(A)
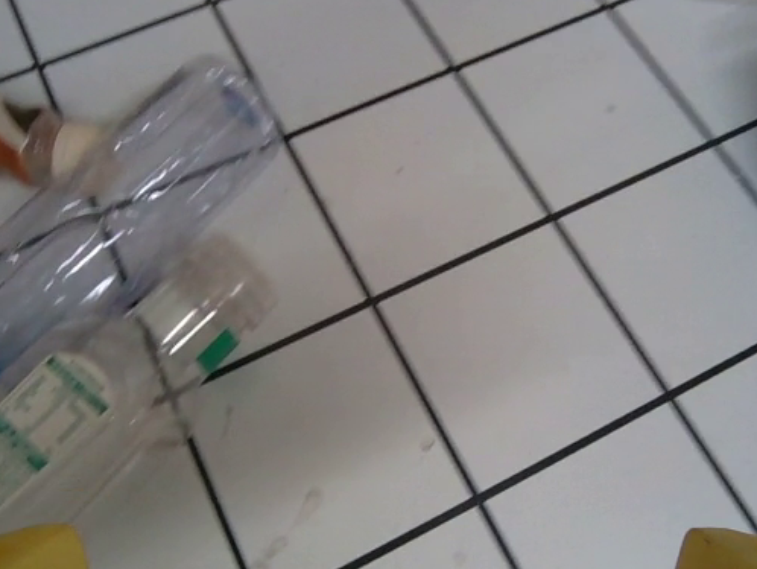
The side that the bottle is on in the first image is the left.
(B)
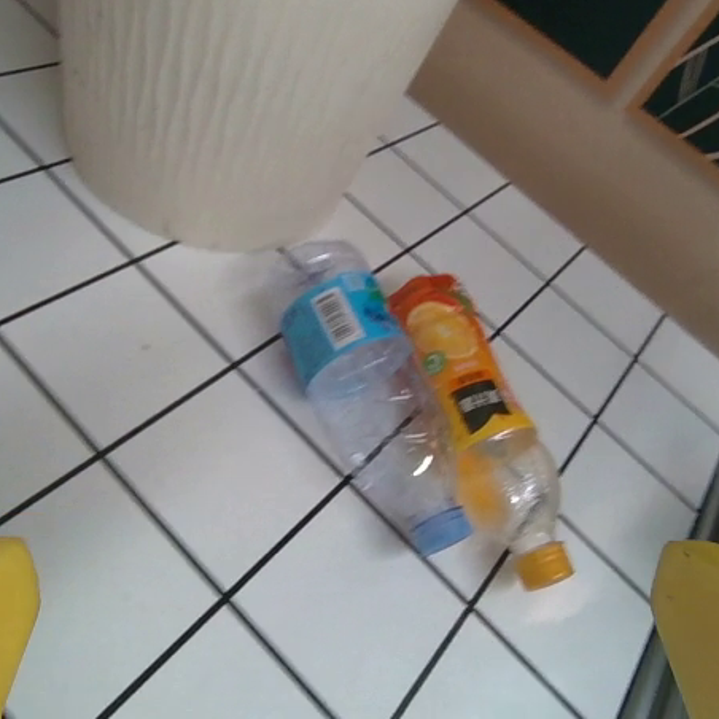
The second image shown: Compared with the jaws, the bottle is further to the right in the image.
